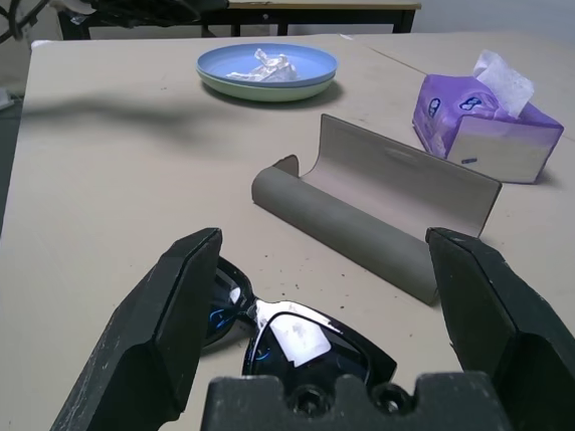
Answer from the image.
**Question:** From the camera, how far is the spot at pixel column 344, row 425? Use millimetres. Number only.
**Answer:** 56

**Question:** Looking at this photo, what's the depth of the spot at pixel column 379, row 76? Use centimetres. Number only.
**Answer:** 62.8

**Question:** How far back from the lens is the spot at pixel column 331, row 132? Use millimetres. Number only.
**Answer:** 337

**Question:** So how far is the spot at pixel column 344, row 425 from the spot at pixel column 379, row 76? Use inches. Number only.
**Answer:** 25.2

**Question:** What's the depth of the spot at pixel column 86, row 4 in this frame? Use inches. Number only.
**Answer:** 13.5

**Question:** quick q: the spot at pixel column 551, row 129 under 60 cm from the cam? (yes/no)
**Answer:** Yes

